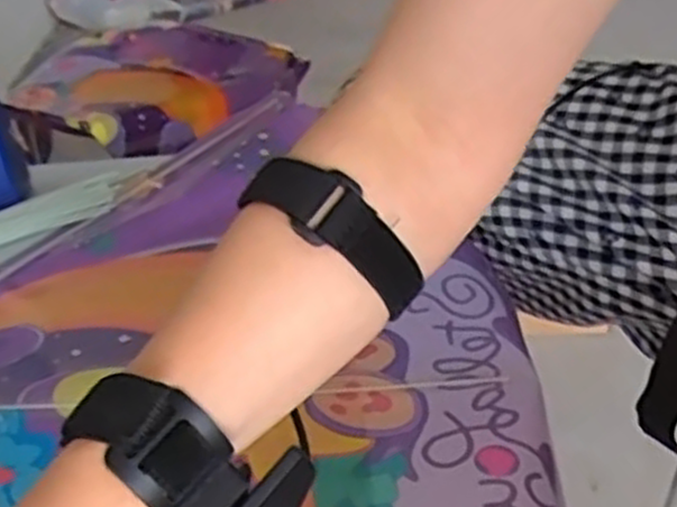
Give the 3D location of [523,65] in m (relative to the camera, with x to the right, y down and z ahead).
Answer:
(0.061, -0.061, 0.289)

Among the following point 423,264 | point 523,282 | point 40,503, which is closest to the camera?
point 40,503

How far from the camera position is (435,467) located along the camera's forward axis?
1.346 feet

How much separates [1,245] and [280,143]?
0.244m

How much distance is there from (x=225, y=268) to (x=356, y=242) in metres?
0.047

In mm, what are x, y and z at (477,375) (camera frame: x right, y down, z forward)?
(77, 69, 468)

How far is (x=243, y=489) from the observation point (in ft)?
0.962

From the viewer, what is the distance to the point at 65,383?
0.465 m

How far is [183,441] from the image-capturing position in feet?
0.875

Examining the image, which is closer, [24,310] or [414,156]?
[414,156]

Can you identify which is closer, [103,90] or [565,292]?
[565,292]

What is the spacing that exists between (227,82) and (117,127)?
15.3cm

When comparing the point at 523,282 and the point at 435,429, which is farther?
the point at 523,282

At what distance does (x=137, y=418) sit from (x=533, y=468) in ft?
0.735

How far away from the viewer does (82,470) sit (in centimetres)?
25.8

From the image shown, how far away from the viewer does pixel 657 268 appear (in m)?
0.475

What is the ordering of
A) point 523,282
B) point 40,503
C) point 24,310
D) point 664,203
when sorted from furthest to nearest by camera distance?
point 523,282 > point 24,310 > point 664,203 > point 40,503

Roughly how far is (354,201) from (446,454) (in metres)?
0.172

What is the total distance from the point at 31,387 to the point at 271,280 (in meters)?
0.242

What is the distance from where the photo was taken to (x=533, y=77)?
29.8 centimetres

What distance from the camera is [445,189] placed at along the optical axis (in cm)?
31.4

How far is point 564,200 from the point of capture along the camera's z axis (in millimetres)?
526

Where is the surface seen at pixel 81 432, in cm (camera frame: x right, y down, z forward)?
(-8.7, 6.1, 27.4)
